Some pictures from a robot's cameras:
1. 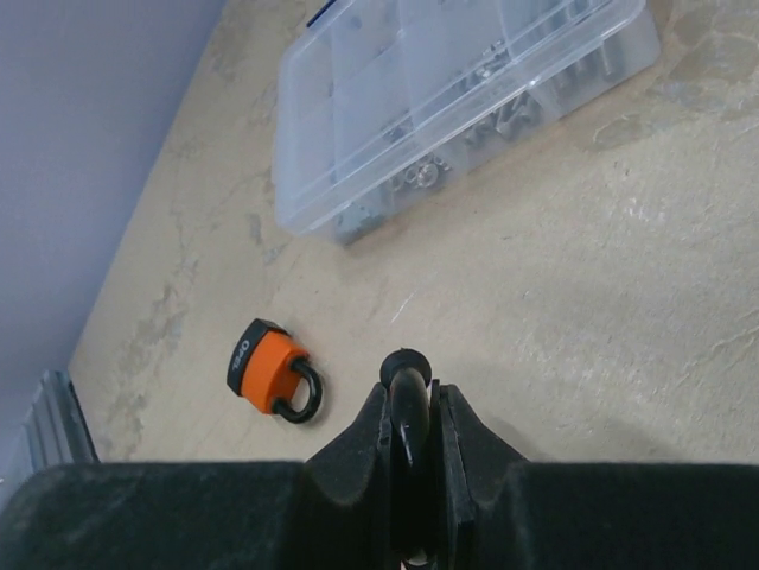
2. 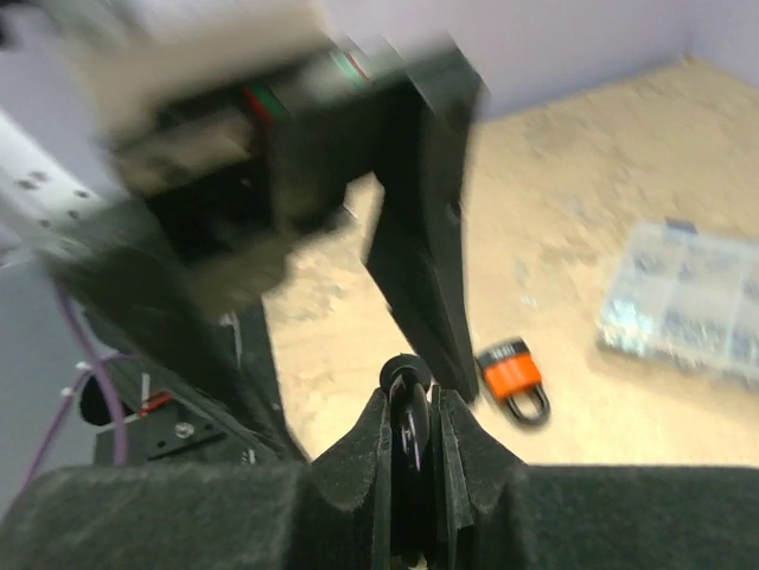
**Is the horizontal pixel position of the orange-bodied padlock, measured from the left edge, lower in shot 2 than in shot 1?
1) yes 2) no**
2) no

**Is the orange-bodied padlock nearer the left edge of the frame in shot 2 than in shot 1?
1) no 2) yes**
1) no

